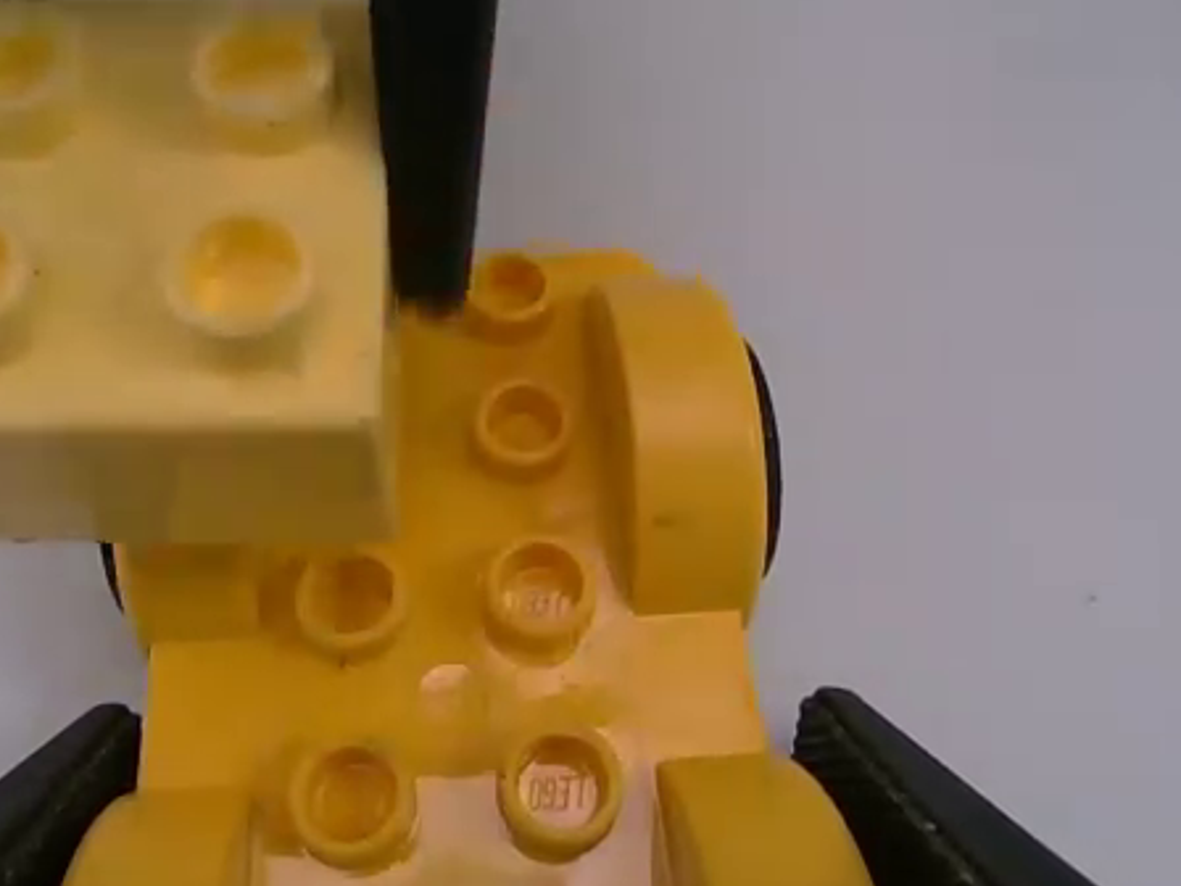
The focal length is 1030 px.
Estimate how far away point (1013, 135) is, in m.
0.148
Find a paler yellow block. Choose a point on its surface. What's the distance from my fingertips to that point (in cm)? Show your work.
Where the fingertips would meet: pixel (470, 758), depth ≈ 9.5 cm
Paler yellow block: pixel (122, 309), depth ≈ 6.1 cm
Forward = object depth - fingertip depth = 6.1 - 9.5 = -3.4 cm
Right of the fingertips ≈ -2.1 cm
Down from the fingertips ≈ -3.9 cm
Straight-line distance = √(forward² + right² + down²) = √((-3.4)² + (-2.1)² + (-3.9)²) = 5.6 cm
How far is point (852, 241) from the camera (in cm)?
13.8
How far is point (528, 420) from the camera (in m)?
0.095
